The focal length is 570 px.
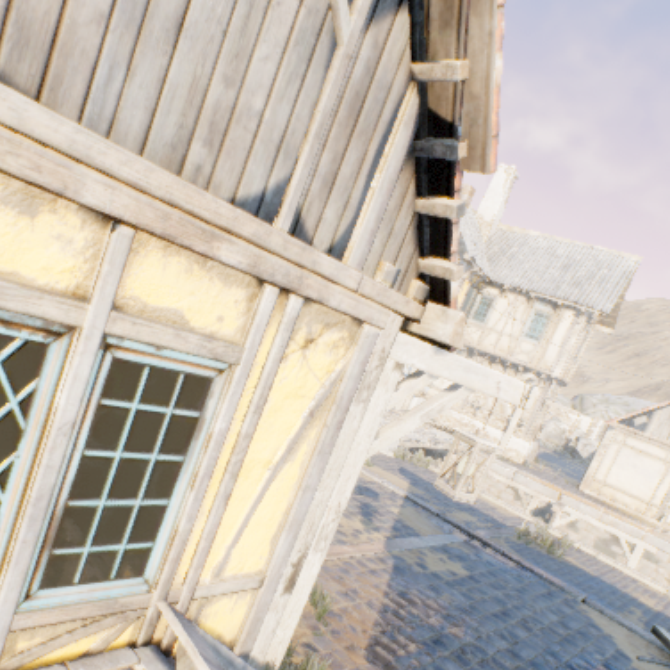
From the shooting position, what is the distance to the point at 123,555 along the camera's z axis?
2.72 meters

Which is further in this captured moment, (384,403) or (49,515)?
(384,403)

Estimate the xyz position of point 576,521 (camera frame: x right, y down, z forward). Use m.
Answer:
(8.71, 6.85, 20.72)

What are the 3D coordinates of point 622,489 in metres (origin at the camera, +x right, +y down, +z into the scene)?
(11.56, 6.36, 23.40)

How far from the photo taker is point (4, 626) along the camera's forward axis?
90.1 inches

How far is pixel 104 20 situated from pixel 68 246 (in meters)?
0.78

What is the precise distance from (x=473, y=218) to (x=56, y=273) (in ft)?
89.0

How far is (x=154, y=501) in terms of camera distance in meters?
2.78

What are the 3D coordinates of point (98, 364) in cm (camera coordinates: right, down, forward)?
(-101, 13, 235)

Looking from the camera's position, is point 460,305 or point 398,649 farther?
point 460,305

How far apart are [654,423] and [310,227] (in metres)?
24.2

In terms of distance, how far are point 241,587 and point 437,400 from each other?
1.96 metres

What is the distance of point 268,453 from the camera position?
332cm

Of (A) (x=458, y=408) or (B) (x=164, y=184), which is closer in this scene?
(B) (x=164, y=184)

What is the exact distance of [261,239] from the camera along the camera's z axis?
9.16ft

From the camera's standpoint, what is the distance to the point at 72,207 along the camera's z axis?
212cm

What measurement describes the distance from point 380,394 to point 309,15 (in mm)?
2254

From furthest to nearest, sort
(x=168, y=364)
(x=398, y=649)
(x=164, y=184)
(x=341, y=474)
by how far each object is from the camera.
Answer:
(x=398, y=649) > (x=341, y=474) > (x=168, y=364) > (x=164, y=184)

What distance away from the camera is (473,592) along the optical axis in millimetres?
7791

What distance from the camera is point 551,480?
77.9 feet

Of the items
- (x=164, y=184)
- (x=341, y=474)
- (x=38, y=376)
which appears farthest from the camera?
(x=341, y=474)

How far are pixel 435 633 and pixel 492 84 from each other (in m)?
5.48

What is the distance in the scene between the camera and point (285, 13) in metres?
2.62
